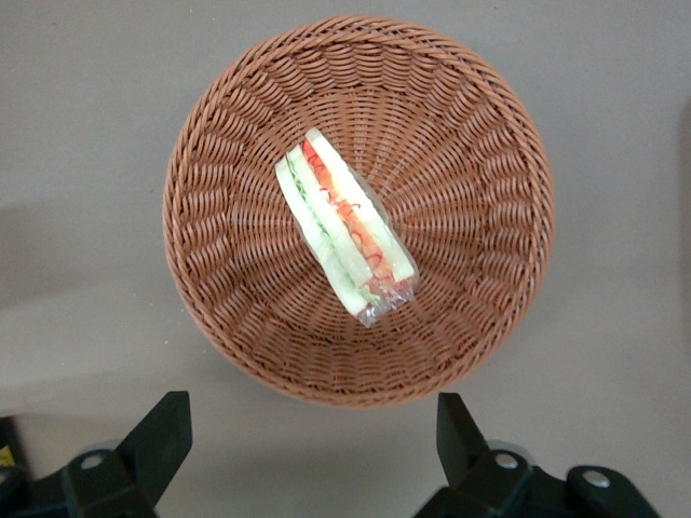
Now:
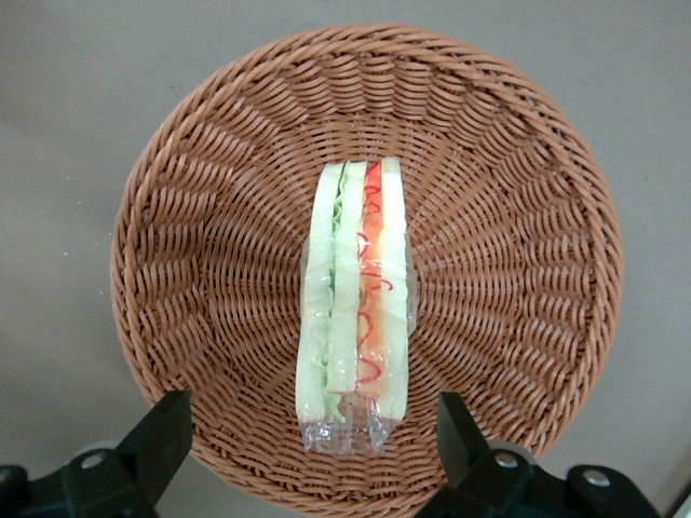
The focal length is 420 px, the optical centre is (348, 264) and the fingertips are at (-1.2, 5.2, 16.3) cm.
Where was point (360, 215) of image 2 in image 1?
[314, 178]
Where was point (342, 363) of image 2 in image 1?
[354, 264]
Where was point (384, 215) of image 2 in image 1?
[327, 166]
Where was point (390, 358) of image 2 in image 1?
[381, 244]
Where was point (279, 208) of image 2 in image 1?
[269, 215]
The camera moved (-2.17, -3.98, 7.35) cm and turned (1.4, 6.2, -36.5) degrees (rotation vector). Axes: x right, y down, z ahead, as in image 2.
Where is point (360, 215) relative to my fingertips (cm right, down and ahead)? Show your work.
In image 1: (314, 178)
Lens distortion: small
Corrected for the turn = (314, 178) rotated by (-1.4, -6.2, 36.5) degrees = (326, 170)
Parallax in y = 170 - 215 = -45 px
Pixels from centre = 170 - 264 = -94 px
Depth = (focal length * move down - pixels from centre * move ahead) / parallax = (420 * (-3.98) - (-94) * 7.35) / (-45) = (-1671.6 - (-690.9)) / (-45) = -980.7 / (-45) = 21.8 cm
Right of the camera = (x - centre x) * depth / focal length = (360 - 348) * 21.8 / 420 = 0.6 cm
Down from the camera = (y - centre y) * depth / focal length = (215 - 264) * 21.8 / 420 = -2.5 cm
From the fingertips = (right, down, depth) - fingertips = (0.6, -2.5, 21.8) - (-1.2, 5.2, 16.3) = (1.8, -7.7, 5.5) cm
Between the fingers? no
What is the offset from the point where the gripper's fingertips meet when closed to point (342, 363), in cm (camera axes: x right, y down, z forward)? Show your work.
In image 1: (354, 264)
Lens distortion: small
Corrected for the turn = (354, 264) rotated by (-1.4, -6.2, 36.5) degrees = (307, 263)
Parallax in y = 263 - 363 = -100 px
Pixels from centre = 263 - 264 = -1 px
Depth = (focal length * move down - pixels from centre * move ahead) / parallax = (420 * (-3.98) - (-1) * 7.35) / (-100) = (-1671.6 - (-7.35)) / (-100) = -1664.25 / (-100) = 16.6 cm
Right of the camera = (x - centre x) * depth / focal length = (342 - 348) * 16.6 / 420 = -0.2 cm
Down from the camera = (y - centre y) * depth / focal length = (363 - 264) * 16.6 / 420 = 3.9 cm
From the fingertips = (right, down, depth) - fingertips = (-0.2, 3.9, 16.6) - (-1.2, 5.2, 16.3) = (1.0, -1.3, 0.3) cm
Between the fingers? maybe
